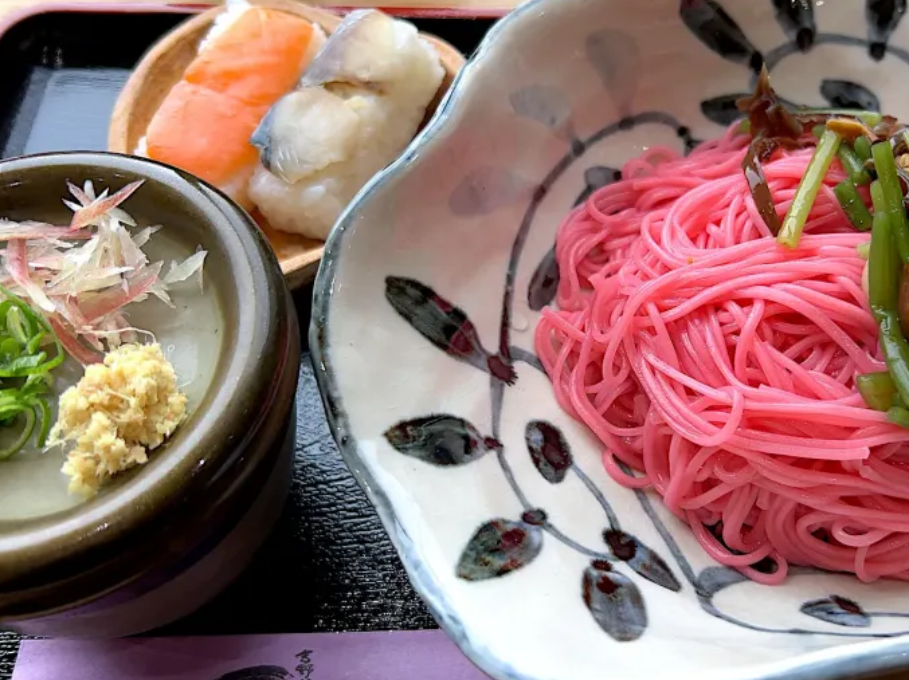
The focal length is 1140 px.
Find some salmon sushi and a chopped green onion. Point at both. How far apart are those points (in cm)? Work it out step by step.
Salmon sushi: at (230, 94), depth ~ 36.5 cm
Chopped green onion: at (888, 315), depth ~ 26.4 cm
Gap in the image plane ~ 19.7 cm
Depth gap = 36.5 - 26.4 = 10.1 cm
Total distance = sqrt(gap in the image plane**2 + depth gap**2) = sqrt(19.7**2 + 10.1**2) = 22.1 cm
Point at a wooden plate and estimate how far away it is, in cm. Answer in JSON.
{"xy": [173, 70], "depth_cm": 39.0}
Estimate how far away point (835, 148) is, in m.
0.298
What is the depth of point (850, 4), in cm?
33.6
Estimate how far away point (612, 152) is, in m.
0.336
